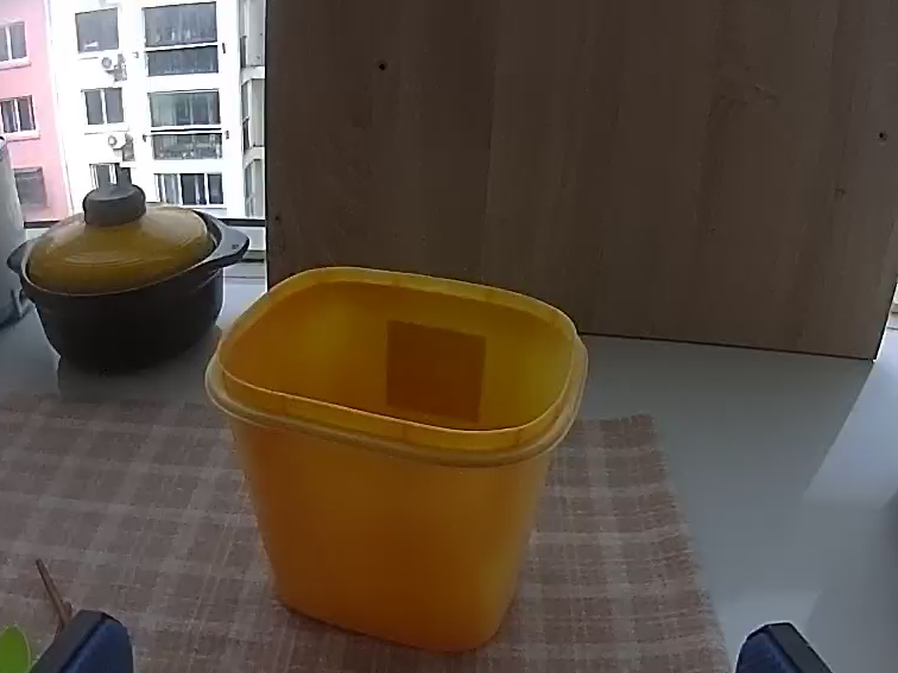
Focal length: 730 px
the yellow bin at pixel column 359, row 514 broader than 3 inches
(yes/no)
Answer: Yes.
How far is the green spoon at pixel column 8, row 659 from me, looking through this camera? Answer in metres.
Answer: About 0.303 metres.
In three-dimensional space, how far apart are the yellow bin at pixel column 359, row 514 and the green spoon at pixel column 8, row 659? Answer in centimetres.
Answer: About 19.9 centimetres.
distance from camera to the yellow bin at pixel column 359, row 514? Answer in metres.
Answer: About 0.282 metres.
